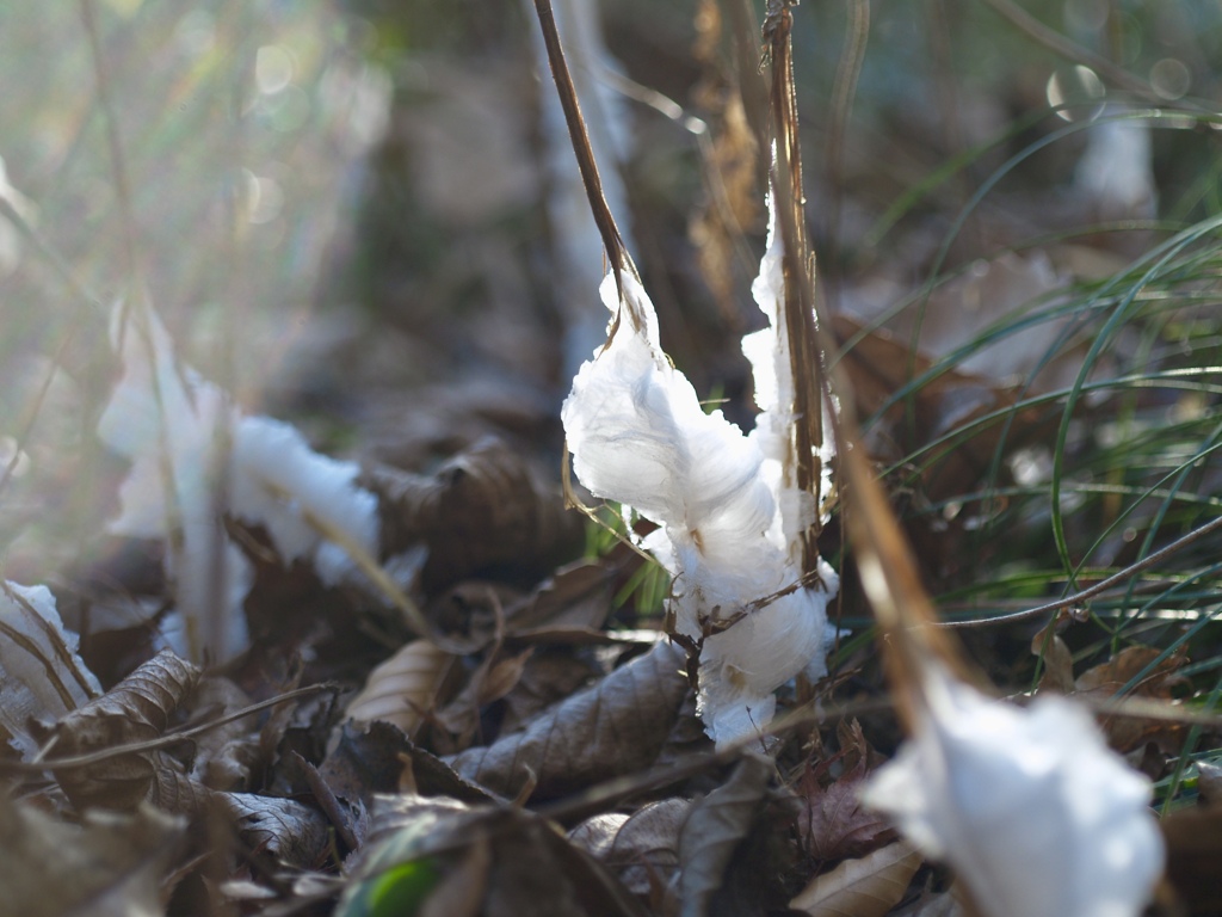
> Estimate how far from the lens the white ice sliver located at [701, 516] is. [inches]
About 12.9 inches.
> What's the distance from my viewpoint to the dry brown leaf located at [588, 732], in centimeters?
About 38.2 centimeters.
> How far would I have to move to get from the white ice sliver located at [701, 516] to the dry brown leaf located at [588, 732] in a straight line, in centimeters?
About 8.3 centimeters.
